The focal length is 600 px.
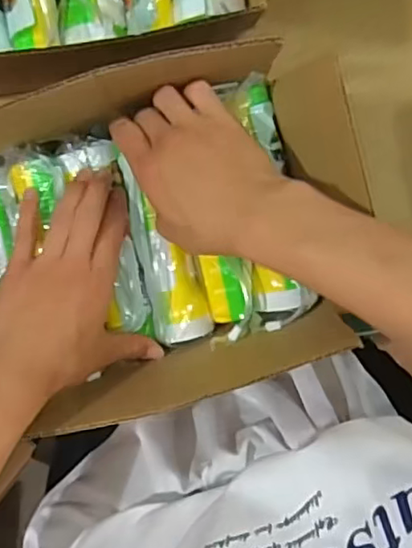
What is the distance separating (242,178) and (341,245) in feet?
0.231

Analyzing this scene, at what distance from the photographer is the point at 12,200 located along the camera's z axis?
445 mm

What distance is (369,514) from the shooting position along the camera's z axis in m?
0.257

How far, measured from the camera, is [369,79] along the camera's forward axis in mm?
553

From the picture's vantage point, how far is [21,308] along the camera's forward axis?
38.7 centimetres

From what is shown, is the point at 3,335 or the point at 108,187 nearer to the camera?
the point at 3,335

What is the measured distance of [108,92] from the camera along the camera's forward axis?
1.351ft

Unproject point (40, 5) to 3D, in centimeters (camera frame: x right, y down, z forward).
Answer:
(-11.4, -18.5, 40.4)

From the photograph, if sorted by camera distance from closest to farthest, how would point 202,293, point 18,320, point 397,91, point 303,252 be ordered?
1. point 303,252
2. point 18,320
3. point 202,293
4. point 397,91

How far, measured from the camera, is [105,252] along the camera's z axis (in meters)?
0.424

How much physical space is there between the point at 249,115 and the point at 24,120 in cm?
16.2

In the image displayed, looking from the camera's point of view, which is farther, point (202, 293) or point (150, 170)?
point (202, 293)

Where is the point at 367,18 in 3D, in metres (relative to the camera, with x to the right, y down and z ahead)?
(0.143, -0.228, 0.545)

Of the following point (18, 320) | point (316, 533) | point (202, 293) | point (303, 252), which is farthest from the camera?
point (202, 293)

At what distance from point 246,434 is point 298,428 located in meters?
0.034

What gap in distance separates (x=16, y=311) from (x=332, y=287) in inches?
7.83

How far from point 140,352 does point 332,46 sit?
32.2cm

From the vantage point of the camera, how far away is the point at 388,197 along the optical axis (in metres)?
0.571

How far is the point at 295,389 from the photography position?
441mm

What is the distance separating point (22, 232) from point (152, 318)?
119mm

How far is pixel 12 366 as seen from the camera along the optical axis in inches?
14.44

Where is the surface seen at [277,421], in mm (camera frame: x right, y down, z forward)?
(48, 100, 417)
